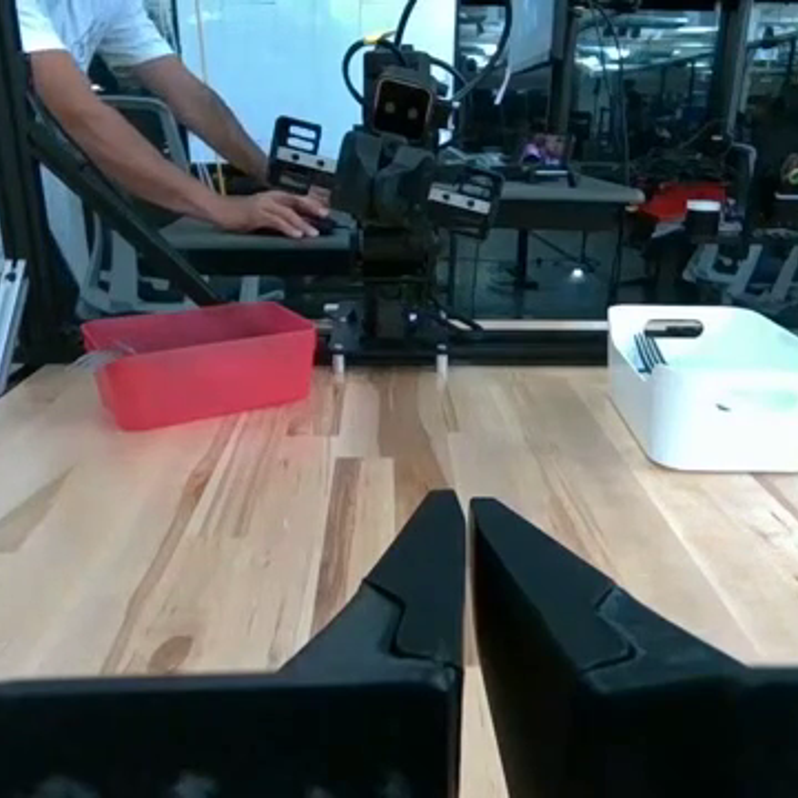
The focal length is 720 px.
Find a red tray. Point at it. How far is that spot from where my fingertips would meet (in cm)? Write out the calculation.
Where the fingertips would meet: at (482, 519), depth ≈ 10.9 cm
Red tray: at (213, 362), depth ≈ 60.1 cm
Ahead = object depth - fingertip depth = 60.1 - 10.9 = 49.2 cm
Right of the fingertips ≈ -17.7 cm
Down from the fingertips ≈ -4.8 cm
Total distance = √(ahead² + right² + down²) = √(49.2² + (-17.7)² + (-4.8)²) = 52.5 cm
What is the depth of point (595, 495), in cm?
50.5
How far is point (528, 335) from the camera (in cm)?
83.0
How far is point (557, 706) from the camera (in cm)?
6.5
